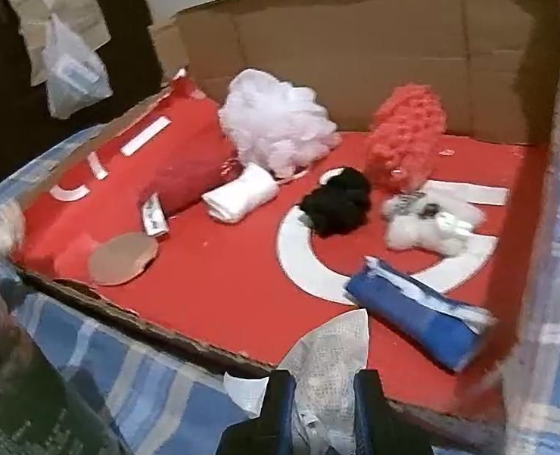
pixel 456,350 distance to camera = 7 inches
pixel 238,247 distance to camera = 12 inches
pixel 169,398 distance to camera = 8 inches
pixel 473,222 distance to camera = 10 inches
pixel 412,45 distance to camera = 13 inches
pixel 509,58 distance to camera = 12 inches
